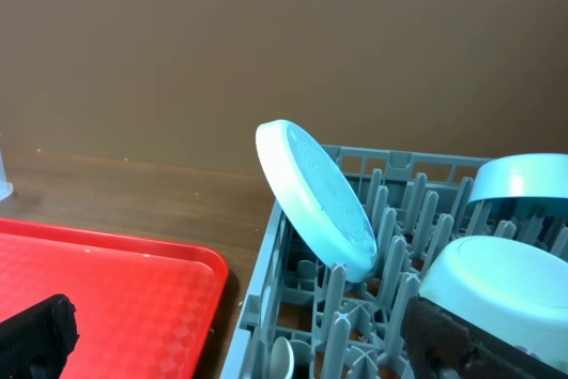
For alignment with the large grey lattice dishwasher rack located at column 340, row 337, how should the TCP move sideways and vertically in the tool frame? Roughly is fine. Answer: 6cm to the right, 11cm down
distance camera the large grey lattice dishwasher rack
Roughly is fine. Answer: around 22cm
